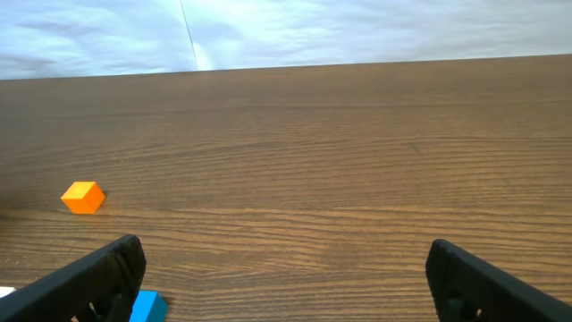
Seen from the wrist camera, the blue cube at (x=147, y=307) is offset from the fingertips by 4.1 inches to the left.
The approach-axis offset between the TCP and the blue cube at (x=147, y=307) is 2.6 inches.
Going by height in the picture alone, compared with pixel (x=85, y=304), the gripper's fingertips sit higher.
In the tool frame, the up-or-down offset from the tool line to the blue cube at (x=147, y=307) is 4.9 inches down.
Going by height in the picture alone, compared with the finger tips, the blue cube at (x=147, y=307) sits lower.
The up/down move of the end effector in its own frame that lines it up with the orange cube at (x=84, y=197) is 4.4 inches down.
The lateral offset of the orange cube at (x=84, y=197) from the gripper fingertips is 8.9 inches to the left.
